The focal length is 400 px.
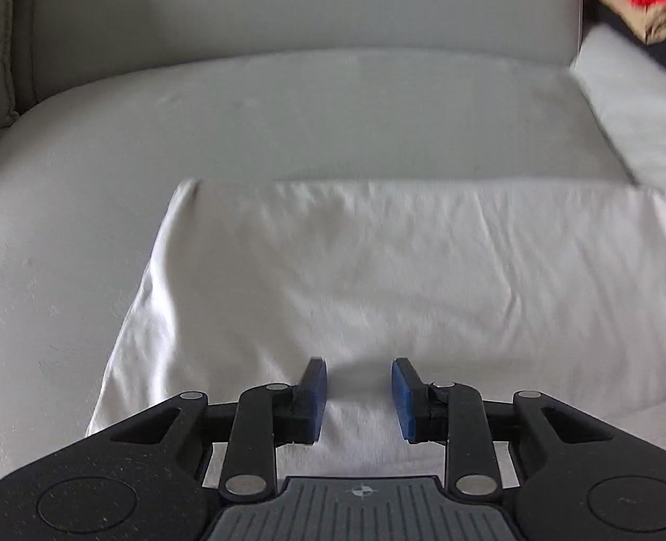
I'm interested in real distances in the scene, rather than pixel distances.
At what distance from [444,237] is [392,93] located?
0.645 feet

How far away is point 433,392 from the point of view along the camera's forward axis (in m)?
0.10

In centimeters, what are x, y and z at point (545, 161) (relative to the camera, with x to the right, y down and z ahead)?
(17.9, -9.4, 29.1)

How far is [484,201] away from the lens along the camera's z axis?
253 millimetres

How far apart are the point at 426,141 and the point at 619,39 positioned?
1.300ft

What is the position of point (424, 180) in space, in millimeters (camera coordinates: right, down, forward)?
(64, -63, 268)

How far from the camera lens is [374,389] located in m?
0.17

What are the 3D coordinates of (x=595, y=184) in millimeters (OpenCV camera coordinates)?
(215, -72, 267)

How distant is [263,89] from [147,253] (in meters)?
0.23

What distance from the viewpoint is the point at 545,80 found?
15.41 inches

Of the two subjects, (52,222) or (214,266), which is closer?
(214,266)

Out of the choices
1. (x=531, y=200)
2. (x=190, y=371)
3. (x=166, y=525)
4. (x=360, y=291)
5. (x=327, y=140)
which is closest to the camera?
(x=166, y=525)

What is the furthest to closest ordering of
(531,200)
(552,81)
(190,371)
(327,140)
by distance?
(552,81) → (327,140) → (531,200) → (190,371)

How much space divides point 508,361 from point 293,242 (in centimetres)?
13.4

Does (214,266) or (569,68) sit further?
(569,68)

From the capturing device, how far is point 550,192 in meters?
0.26

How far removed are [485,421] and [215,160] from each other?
10.91 inches

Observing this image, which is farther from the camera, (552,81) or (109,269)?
(552,81)

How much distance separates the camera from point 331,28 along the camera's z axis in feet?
1.43

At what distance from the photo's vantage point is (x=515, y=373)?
6.71 inches

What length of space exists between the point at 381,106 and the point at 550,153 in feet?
0.52

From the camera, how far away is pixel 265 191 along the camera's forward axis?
0.26 metres

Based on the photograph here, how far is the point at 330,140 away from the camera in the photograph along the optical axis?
30.7 centimetres
